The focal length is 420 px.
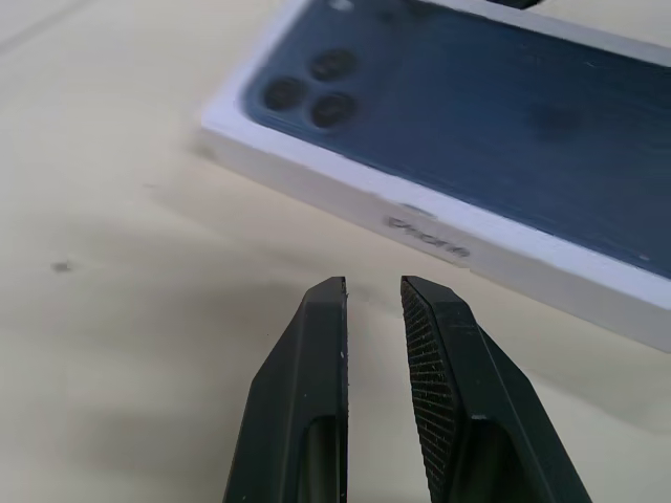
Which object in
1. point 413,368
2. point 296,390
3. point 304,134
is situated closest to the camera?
point 296,390

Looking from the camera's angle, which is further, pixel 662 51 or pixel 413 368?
pixel 662 51

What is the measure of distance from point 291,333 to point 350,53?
95 millimetres

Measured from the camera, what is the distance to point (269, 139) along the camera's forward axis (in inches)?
4.64

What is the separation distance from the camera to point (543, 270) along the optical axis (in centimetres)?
10.4

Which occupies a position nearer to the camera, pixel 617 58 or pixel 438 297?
pixel 438 297

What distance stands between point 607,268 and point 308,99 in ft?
0.301

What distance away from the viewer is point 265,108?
12.2cm

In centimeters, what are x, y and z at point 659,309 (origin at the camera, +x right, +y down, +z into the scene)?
(7.6, 1.3, 9.6)

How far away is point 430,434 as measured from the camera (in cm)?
7.1

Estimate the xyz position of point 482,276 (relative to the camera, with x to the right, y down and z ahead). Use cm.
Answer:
(4.4, 0.7, 12.3)

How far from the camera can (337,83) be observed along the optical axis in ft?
0.407

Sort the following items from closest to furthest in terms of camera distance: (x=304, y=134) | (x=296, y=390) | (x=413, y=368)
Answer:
1. (x=296, y=390)
2. (x=413, y=368)
3. (x=304, y=134)

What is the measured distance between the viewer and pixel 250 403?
62 millimetres

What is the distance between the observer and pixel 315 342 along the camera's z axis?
0.069 m

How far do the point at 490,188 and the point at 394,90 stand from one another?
4.1 cm

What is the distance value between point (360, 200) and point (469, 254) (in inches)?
1.33

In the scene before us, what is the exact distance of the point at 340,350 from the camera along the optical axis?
0.067m

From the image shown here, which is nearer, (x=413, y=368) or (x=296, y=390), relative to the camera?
(x=296, y=390)

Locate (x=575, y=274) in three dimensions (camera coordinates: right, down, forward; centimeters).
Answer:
(5.8, 0.5, 9.9)

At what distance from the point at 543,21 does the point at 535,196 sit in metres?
0.063

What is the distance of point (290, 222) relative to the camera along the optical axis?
135 millimetres

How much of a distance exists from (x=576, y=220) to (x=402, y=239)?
0.047 metres
